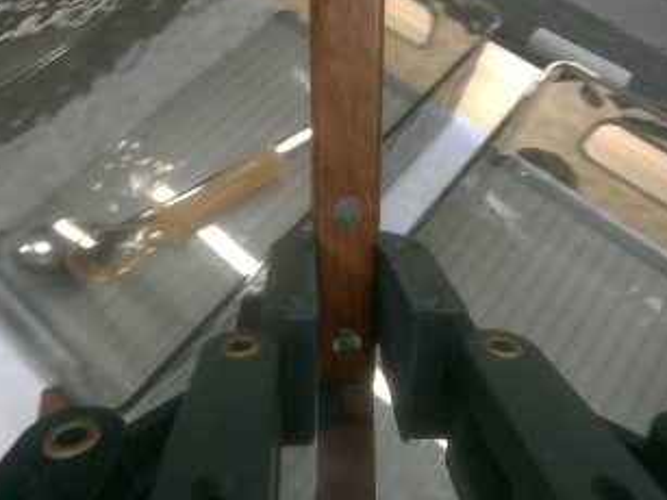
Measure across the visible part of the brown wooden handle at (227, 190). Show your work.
Real size: about 8.1 cm
Edges: (159, 230), (283, 158)
Apparent size = sqrt((283 - 159)^2 + (230 - 158)^2) = 143 px
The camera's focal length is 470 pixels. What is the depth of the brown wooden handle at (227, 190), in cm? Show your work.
Distance = focal length * real size / apparent size = 470 * 8.1 / 143 = 26.6 cm
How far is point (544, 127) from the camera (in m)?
0.266
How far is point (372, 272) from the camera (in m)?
0.089
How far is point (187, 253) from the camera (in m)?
0.263
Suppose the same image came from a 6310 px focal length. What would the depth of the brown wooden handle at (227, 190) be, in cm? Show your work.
Distance = focal length * real size / apparent size = 6310 * 8.1 / 143 = 357.4 cm
